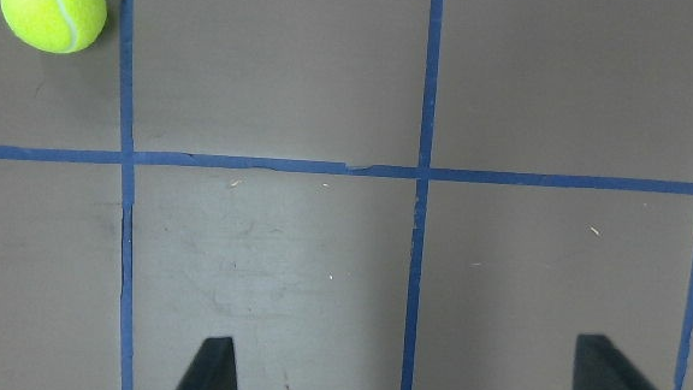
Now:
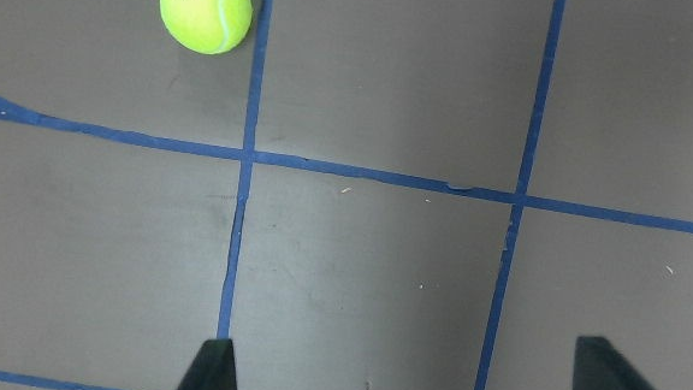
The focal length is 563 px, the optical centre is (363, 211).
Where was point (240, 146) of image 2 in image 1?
[118, 148]
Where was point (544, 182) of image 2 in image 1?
[448, 152]
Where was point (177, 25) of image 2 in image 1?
[19, 26]
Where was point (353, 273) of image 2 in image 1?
[256, 271]
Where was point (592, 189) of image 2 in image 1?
[500, 154]
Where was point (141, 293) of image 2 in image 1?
[34, 315]
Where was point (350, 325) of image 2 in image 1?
[261, 327]
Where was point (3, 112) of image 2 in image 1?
out of view
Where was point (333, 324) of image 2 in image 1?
[243, 327]
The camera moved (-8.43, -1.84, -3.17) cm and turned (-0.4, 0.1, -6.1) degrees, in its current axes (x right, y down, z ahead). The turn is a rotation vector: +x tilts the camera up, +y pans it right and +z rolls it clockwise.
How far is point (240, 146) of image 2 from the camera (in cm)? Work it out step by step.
In image 1: (118, 148)
Lens distortion: small
With the camera's turn undone = (118, 148) rotated by (0.4, -0.1, 6.1) degrees = (125, 118)
Disparity in x = 125 − 240 = -115 px
Pixels from centre = 125 − 363 = -238 px
Depth = (focal length × move right − pixels from centre × move ahead) ÷ disparity = (563 × (-8.43) − (-238) × (-3.17)) ÷ (-115) = (-4746.09 − 754.46) ÷ (-115) = -5500.55 ÷ (-115) = 47.8 cm
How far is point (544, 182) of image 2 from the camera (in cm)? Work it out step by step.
In image 1: (448, 152)
Lens distortion: small
With the camera's turn undone = (448, 152) rotated by (0.4, -0.1, 6.1) degrees = (453, 157)
Disparity in x = 453 − 544 = -91 px
Pixels from centre = 453 − 363 = 90 px
Depth = (focal length × move right − pixels from centre × move ahead) ÷ disparity = (563 × (-8.43) − 90 × (-3.17)) ÷ (-91) = (-4746.09 − (-285.3)) ÷ (-91) = -4460.79 ÷ (-91) = 49.0 cm
